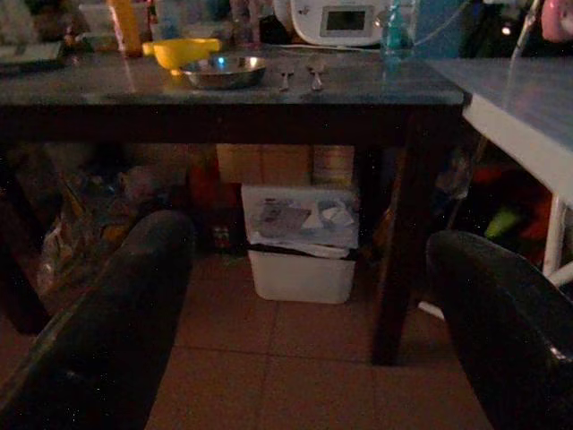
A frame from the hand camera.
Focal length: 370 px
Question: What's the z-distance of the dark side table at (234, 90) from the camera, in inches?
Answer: 22.7 inches

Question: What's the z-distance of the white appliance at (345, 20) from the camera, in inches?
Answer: 33.5 inches

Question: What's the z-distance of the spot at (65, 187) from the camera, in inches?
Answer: 44.9 inches

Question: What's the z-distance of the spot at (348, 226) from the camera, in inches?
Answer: 39.3 inches

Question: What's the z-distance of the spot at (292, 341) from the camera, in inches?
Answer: 39.6 inches

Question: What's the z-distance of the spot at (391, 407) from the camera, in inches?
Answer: 33.4 inches

